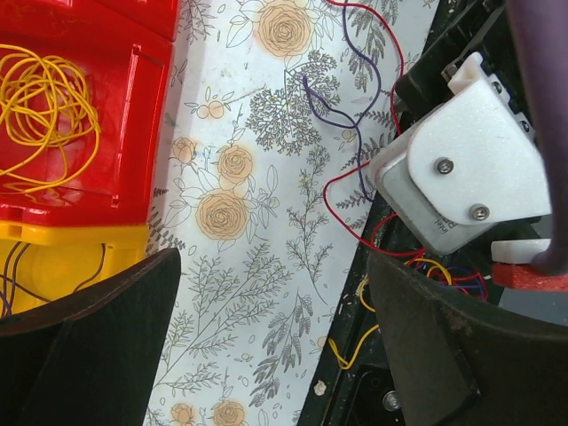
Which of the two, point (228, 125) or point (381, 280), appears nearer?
point (381, 280)

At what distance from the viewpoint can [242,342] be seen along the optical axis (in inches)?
11.39

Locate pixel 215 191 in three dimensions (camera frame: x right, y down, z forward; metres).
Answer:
(-0.047, -0.019, 0.268)

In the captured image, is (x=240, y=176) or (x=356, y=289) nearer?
(x=240, y=176)

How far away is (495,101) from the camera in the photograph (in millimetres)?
102

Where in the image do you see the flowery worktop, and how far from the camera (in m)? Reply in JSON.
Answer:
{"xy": [257, 266], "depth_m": 0.281}

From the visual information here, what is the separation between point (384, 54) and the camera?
0.876ft

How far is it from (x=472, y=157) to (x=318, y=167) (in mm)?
171

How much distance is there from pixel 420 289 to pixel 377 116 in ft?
0.674

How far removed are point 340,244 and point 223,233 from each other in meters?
0.095

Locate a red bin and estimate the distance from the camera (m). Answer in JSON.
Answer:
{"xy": [151, 132], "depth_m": 0.225}

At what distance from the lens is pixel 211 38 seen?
9.89 inches

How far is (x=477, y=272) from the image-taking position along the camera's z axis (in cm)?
30.2

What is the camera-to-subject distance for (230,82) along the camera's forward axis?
0.257 meters

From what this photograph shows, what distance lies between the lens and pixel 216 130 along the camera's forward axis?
26.2 centimetres

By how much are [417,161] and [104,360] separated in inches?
4.15

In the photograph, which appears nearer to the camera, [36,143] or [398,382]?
[398,382]

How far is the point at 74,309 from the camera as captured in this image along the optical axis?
0.082m

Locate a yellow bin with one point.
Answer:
[63, 244]

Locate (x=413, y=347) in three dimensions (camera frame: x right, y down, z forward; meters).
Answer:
(0.040, 0.038, 0.101)
